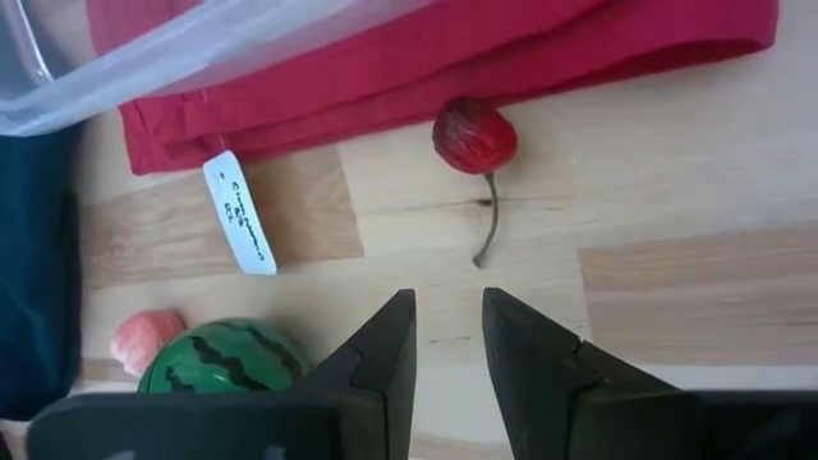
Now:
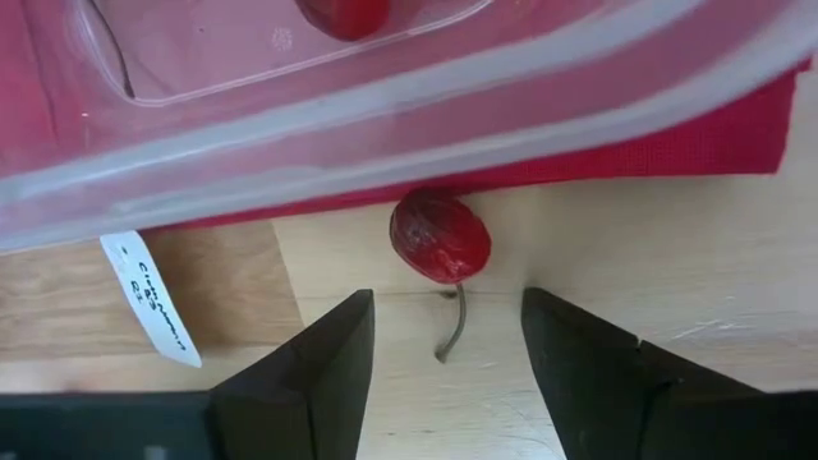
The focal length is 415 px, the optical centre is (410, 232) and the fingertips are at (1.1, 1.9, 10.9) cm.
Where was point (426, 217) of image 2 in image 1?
[459, 112]
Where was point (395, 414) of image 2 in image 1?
[437, 321]
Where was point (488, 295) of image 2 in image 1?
[523, 201]
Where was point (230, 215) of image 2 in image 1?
[304, 140]
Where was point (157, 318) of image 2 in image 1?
[243, 233]
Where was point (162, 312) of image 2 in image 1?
[248, 226]
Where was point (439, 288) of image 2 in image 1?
[475, 195]
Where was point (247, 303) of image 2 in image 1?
[315, 221]
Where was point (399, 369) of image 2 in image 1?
[440, 277]
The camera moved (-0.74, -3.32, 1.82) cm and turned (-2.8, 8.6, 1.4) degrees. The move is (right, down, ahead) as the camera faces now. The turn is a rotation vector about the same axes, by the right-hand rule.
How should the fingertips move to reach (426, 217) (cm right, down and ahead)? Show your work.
In image 1: (459, 112)
Lens distortion: small
Corrected for the turn = (459, 112) rotated by (2.8, -8.6, -1.4) degrees = (394, 90)
Parallax in y = 90 - 217 = -127 px
Pixels from centre = 90 - 232 = -142 px
Depth = (focal length × move down - pixels from centre × move ahead) / parallax = (415 × (-3.32) - (-142) × 1.82) / (-127) = (-1377.8 - (-258.44)) / (-127) = -1119.36 / (-127) = 8.8 cm
Right of the camera = (x - centre x) × depth / focal length = (426 - 410) × 8.8 / 415 = 0.3 cm
Down from the camera = (y - centre y) × depth / focal length = (217 - 232) × 8.8 / 415 = -0.3 cm
From the fingertips = (right, down, depth) - fingertips = (0.3, -0.3, 8.8) - (1.1, 1.9, 10.9) = (-0.8, -2.2, -2.1) cm
Between the fingers? no
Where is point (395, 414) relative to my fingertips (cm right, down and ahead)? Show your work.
In image 1: (437, 321)
Lens distortion: small
Corrected for the turn = (437, 321) rotated by (2.8, -8.6, -1.4) degrees = (377, 300)
Parallax in y = 300 - 414 = -114 px
Pixels from centre = 300 - 232 = 68 px
Depth = (focal length × move down - pixels from centre × move ahead) / parallax = (415 × (-3.32) - 68 × 1.82) / (-114) = (-1377.8 - 123.76) / (-114) = -1501.56 / (-114) = 13.2 cm
Right of the camera = (x - centre x) × depth / focal length = (395 - 410) × 13.2 / 415 = -0.5 cm
Down from the camera = (y - centre y) × depth / focal length = (414 - 232) × 13.2 / 415 = 5.8 cm
From the fingertips = (right, down, depth) - fingertips = (-0.5, 5.8, 13.2) - (1.1, 1.9, 10.9) = (-1.6, 3.9, 2.3) cm
Between the fingers? no
